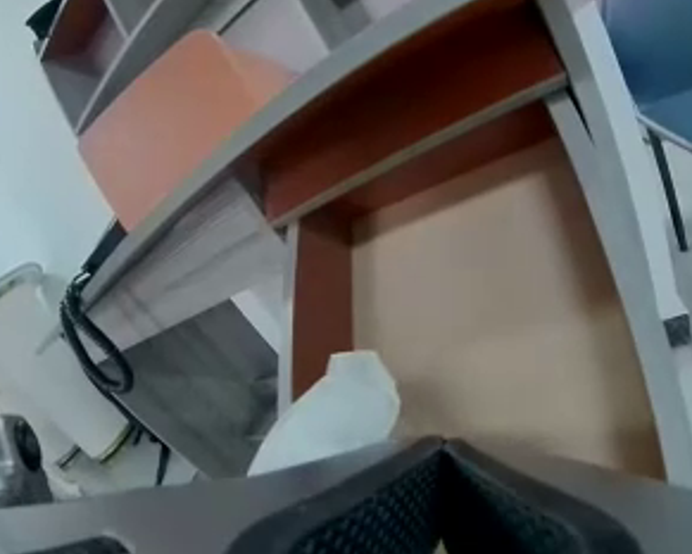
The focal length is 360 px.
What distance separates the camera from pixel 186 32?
61.4cm

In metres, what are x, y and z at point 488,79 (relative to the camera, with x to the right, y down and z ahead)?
(0.067, -0.099, 0.151)

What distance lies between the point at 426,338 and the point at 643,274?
13.6 cm

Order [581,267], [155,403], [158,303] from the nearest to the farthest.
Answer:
[581,267] < [158,303] < [155,403]

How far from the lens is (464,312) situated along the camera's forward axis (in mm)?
206

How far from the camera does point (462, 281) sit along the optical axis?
8.38 inches

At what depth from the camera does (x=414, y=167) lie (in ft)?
0.773

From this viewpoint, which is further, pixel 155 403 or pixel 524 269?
pixel 155 403

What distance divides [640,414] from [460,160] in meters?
0.189

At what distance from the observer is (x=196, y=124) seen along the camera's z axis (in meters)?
0.226

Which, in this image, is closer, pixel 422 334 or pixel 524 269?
pixel 524 269

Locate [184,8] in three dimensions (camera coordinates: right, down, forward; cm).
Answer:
(-31.1, -45.8, 53.8)

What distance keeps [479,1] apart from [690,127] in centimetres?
72.8

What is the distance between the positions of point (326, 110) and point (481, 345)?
17.0cm

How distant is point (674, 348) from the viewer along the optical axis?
567 mm

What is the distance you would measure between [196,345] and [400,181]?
0.757 m

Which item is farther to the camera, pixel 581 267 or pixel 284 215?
pixel 284 215

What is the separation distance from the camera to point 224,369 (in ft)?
2.896

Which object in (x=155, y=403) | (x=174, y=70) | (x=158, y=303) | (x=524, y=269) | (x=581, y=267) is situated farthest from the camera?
(x=155, y=403)

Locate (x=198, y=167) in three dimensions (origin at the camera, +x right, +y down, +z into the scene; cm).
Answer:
(-8.3, -5.9, 19.4)

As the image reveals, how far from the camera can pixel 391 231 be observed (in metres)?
0.266

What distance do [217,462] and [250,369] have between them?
0.236m

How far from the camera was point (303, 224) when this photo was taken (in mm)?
250
